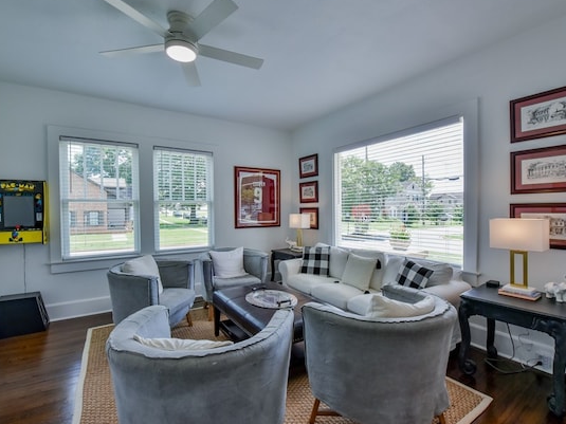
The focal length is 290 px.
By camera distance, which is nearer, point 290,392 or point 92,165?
point 290,392

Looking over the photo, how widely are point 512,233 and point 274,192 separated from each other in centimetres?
351

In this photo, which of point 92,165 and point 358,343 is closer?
point 358,343

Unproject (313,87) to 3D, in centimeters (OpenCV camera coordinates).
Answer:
(36, -149, 345)

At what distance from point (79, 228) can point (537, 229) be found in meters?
4.67

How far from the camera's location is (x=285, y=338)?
1396mm

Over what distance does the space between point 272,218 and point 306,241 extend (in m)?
0.73

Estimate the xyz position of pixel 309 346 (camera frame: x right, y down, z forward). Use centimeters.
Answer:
(16, 79, 167)

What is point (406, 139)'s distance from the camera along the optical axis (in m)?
3.44

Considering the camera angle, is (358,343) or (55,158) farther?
(55,158)

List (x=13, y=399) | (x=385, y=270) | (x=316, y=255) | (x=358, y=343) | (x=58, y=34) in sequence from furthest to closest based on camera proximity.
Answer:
(x=316, y=255) > (x=385, y=270) > (x=58, y=34) > (x=13, y=399) > (x=358, y=343)

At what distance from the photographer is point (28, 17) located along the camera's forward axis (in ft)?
6.97

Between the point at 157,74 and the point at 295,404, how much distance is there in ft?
10.8

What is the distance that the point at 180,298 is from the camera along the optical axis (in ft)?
9.47

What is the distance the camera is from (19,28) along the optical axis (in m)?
2.24

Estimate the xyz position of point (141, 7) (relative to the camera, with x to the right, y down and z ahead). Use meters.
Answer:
(-1.02, -1.46, 2.06)

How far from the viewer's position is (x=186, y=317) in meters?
3.36

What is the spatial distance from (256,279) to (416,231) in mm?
2018

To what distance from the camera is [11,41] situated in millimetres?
2417

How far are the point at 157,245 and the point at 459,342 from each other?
3.80 m

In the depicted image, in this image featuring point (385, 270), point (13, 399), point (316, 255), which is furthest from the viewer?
point (316, 255)

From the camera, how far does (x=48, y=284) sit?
3381 millimetres

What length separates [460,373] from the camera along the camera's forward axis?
229cm
